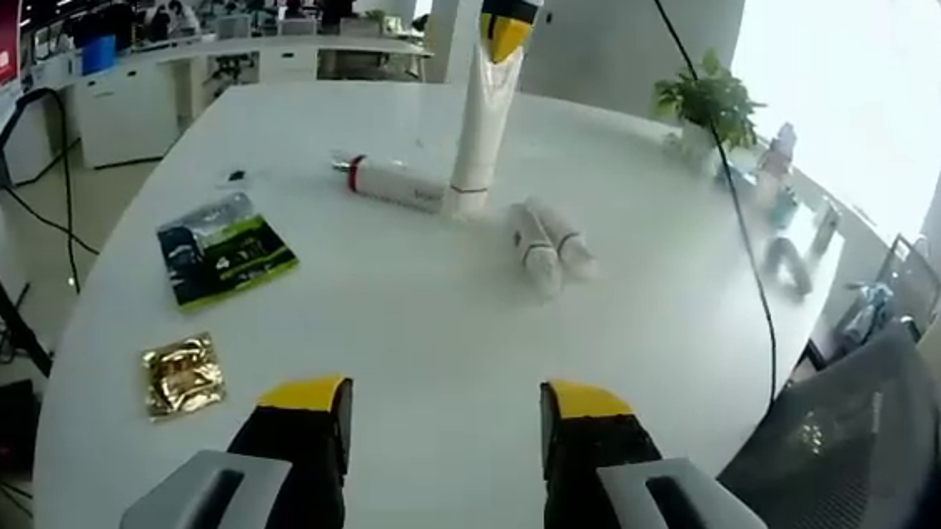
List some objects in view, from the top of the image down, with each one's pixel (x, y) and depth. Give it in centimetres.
gray mesh chair: [287, 25], 308.7 cm
gray mesh chair: [229, 25], 326.3 cm
white desk: [282, 59], 193.9 cm
gray mesh chair: [352, 65], 302.1 cm
white tube: [491, 87], 31.6 cm
green potted plant: [716, 97], 77.9 cm
white cylindrical bottle: [394, 182], 39.9 cm
white tube: [568, 241], 35.4 cm
white tube: [539, 259], 32.4 cm
gold foil packet: [184, 376], 17.5 cm

